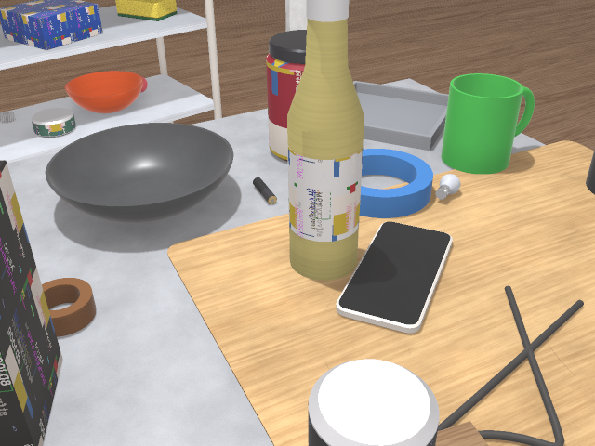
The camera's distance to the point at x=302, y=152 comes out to 18.9 inches.
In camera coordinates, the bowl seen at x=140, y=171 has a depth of 27.6 inches.
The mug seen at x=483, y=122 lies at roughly 26.2 inches from the camera.
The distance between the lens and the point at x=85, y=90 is 57.7 inches.
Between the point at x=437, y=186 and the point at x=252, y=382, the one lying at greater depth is the point at x=437, y=186.
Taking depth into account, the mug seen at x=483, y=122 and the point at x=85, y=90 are 42.3 inches apart.
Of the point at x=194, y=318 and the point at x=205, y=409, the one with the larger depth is the point at x=194, y=318.
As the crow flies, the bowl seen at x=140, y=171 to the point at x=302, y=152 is 11.1 inches.
